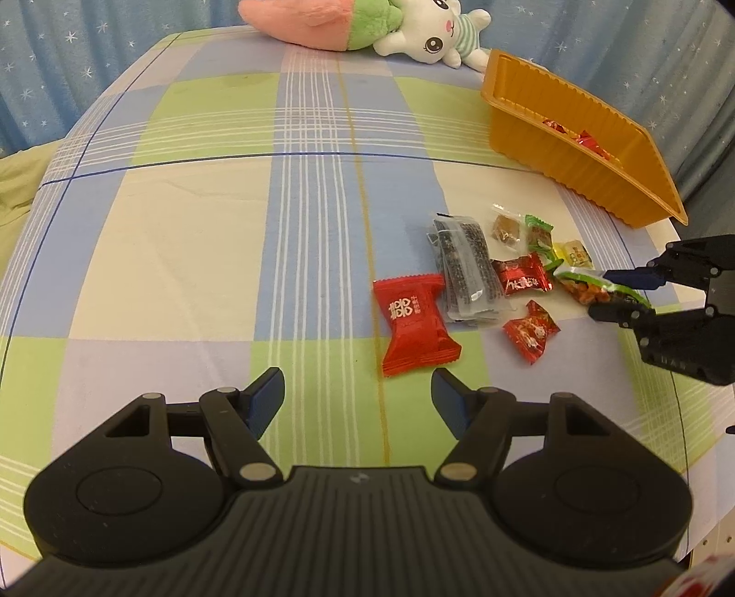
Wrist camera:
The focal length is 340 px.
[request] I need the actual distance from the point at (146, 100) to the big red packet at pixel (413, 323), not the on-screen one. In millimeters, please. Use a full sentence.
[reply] A straight line from the point at (146, 100) to the big red packet at pixel (413, 323) would be 416 mm long.
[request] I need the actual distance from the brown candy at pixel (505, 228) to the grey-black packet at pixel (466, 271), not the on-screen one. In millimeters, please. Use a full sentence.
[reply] A straight line from the brown candy at pixel (505, 228) to the grey-black packet at pixel (466, 271) would be 77 mm long.
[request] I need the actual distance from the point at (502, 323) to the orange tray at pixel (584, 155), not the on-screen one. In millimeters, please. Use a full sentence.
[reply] A straight line from the point at (502, 323) to the orange tray at pixel (584, 155) would be 197 mm long.
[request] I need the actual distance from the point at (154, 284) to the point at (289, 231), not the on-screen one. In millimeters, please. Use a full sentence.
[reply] A straight line from the point at (154, 284) to the point at (289, 231) would be 107 mm long.
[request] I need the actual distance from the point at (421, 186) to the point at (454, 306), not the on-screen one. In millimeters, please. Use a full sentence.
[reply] A straight line from the point at (421, 186) to the point at (454, 306) would be 124 mm long.
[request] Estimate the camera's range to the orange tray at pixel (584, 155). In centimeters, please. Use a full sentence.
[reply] The depth of the orange tray at pixel (584, 155) is 26.3 cm.
